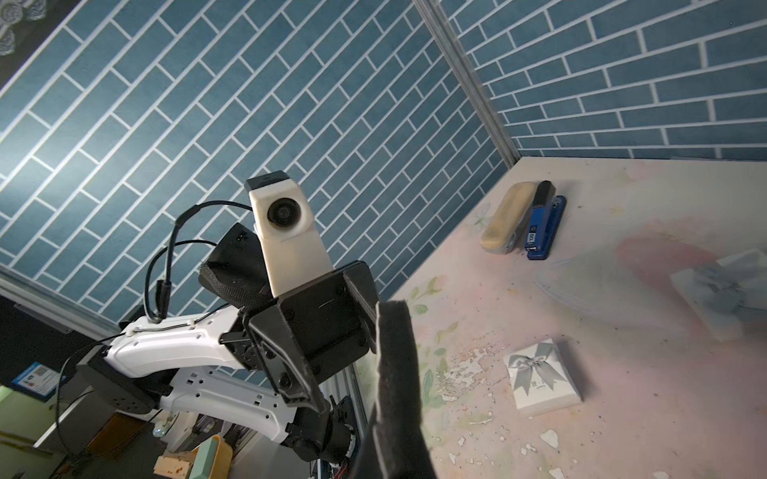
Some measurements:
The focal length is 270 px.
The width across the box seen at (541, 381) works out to 2.8 inches.
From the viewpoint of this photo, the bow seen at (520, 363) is 14.8 inches away.
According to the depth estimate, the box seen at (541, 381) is 13.9 inches from the camera.
